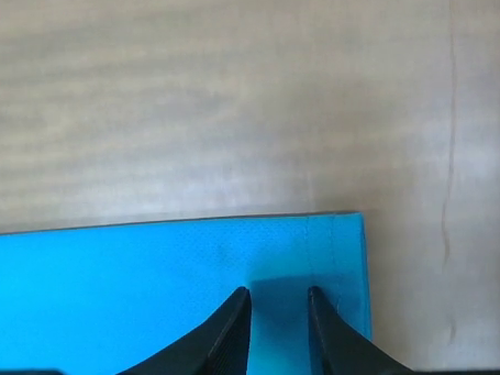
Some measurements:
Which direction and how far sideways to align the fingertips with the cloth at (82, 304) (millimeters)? left 74 mm
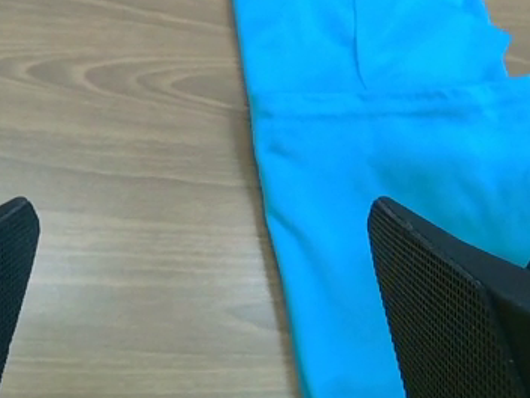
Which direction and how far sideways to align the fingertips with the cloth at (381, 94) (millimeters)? right 122 mm
